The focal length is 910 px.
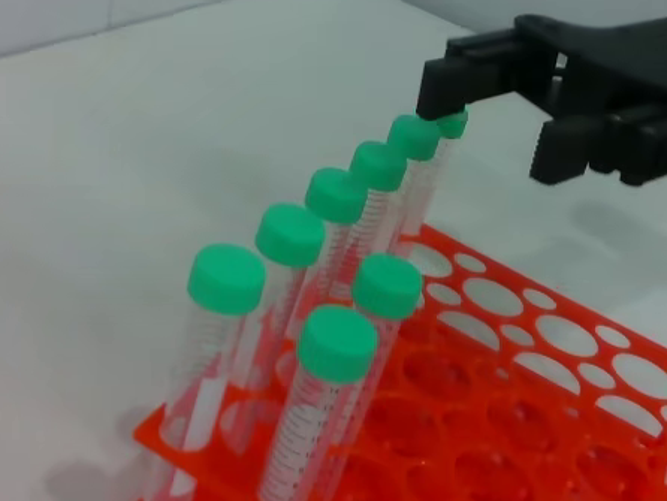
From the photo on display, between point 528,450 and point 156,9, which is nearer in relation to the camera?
point 528,450

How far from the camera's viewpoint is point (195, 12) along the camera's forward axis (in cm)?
72.9

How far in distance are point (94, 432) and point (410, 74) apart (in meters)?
0.496

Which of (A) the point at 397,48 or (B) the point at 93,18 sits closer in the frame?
(B) the point at 93,18

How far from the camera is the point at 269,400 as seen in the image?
0.315 m

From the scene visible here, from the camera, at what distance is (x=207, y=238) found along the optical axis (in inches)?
18.71

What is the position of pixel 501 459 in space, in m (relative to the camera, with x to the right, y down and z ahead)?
(0.059, 0.073, 0.321)

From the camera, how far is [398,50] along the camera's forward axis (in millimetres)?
807

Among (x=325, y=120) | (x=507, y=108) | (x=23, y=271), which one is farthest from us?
(x=507, y=108)

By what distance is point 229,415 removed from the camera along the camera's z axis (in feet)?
0.990

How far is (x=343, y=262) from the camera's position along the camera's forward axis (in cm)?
35.6

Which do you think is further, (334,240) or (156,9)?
(156,9)

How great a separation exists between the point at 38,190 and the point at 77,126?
75 millimetres

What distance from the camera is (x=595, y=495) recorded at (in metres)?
0.327

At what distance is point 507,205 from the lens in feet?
2.017

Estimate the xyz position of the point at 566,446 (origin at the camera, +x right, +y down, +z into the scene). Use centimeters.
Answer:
(8.8, 7.4, 34.7)

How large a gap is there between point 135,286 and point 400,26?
20.46 inches

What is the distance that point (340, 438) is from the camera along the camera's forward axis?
280 millimetres

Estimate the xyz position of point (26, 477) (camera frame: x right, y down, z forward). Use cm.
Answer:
(-10.6, 7.9, 32.3)

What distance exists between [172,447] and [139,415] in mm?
87

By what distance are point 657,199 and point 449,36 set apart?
0.934ft

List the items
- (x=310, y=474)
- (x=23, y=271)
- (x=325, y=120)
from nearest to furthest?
(x=310, y=474) < (x=23, y=271) < (x=325, y=120)

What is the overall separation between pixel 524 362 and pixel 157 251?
0.185 meters
